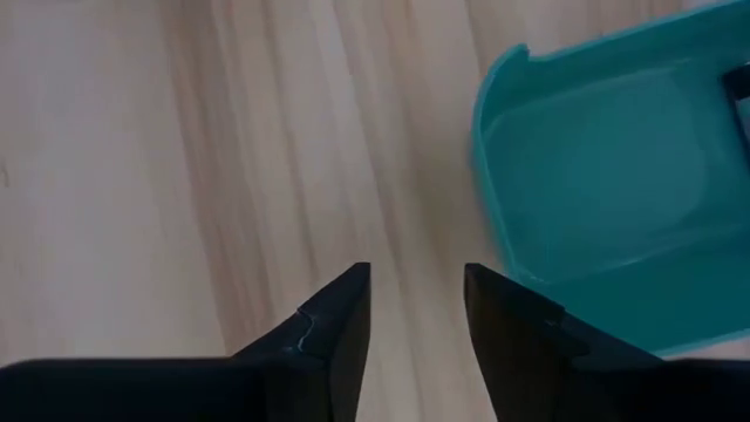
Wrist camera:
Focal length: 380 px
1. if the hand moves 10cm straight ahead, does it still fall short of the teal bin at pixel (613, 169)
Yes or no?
no
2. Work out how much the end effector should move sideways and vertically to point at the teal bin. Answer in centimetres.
right 9cm / up 2cm
